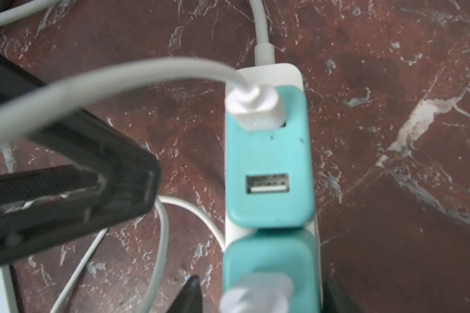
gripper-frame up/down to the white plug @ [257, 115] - up 0.06 m
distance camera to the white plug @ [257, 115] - 0.07 m
